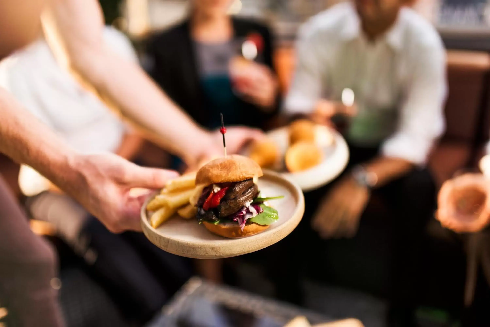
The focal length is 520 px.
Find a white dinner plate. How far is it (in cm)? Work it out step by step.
Position in the image: (322, 169)
Opposite edges: (281, 153), (347, 161)
Size in the image = √((347 - 281)² + (161 - 153)²) = 66 px
Real size ≈ 10.2 cm
Distance = focal length · real size / size in the image = 520 · 10.2 / 66 = 80.4 cm
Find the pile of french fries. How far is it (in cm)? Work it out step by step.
Position in the image: (175, 200)
Opposite edges: (150, 220), (203, 185)
Size in the image = √((203 - 150)² + (220 - 185)²) = 64 px
Real size ≈ 7.7 cm
Distance = focal length · real size / size in the image = 520 · 7.7 / 64 = 62.6 cm
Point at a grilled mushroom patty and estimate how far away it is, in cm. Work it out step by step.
Position in the image: (228, 200)
Opposite edges: (197, 216), (257, 186)
Size in the image = √((257 - 197)² + (216 - 186)²) = 67 px
Real size ≈ 7.7 cm
Distance = focal length · real size / size in the image = 520 · 7.7 / 67 = 59.8 cm
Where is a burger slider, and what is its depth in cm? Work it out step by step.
Position in the image: (232, 198)
Opposite edges: (215, 159), (249, 235)
Size in the image = √((249 - 215)² + (235 - 159)²) = 83 px
Real size ≈ 9.4 cm
Distance = focal length · real size / size in the image = 520 · 9.4 / 83 = 58.9 cm
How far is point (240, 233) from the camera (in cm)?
56.2
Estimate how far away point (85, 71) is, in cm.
77.6
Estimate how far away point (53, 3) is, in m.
0.643
